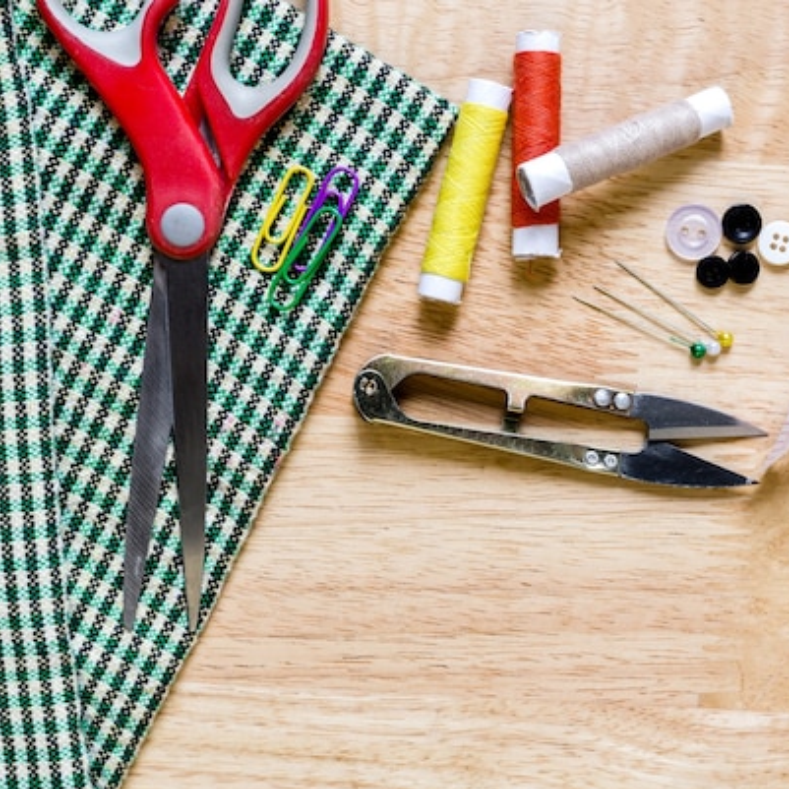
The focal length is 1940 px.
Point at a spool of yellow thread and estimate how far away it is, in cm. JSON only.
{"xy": [465, 191], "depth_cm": 50.4}
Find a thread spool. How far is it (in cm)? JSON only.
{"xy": [536, 138], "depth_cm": 50.1}
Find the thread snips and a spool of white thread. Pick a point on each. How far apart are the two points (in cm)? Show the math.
Thread snips: at (569, 394), depth ~ 51.1 cm
Spool of white thread: at (624, 146), depth ~ 50.1 cm
Gap in the image plane ~ 6.6 cm
Depth gap = 51.1 - 50.1 = 1.0 cm
Distance = sqrt(gap in the image plane**2 + depth gap**2) = sqrt(6.6**2 + 1.0**2) = 6.7 cm
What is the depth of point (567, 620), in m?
0.522
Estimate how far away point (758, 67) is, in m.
0.515
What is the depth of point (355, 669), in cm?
52.0
